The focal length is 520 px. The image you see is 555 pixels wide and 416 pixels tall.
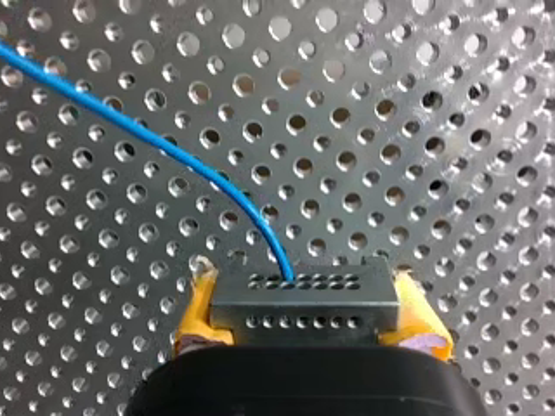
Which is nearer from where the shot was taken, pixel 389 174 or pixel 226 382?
pixel 226 382

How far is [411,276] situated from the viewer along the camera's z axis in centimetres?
25.5

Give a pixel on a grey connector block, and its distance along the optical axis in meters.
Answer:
(304, 293), 0.124 meters

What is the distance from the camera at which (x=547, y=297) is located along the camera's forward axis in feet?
0.84

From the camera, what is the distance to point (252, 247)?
254 millimetres

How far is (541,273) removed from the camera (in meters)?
0.25

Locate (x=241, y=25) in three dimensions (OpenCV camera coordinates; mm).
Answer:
(-15, -77, 222)

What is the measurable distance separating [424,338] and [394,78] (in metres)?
0.14

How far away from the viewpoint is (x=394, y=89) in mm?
227

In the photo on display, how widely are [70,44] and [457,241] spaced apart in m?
0.20

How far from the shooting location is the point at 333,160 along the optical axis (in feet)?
0.78

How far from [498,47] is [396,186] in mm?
72

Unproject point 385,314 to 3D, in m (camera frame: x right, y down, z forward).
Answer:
(0.025, 0.025, 0.119)

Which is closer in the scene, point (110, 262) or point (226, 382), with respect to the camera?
point (226, 382)

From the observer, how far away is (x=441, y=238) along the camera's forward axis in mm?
248

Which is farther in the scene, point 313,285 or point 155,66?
point 155,66

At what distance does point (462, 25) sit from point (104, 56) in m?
0.15

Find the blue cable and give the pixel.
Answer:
(141, 137)

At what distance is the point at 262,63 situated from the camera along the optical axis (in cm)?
22.9
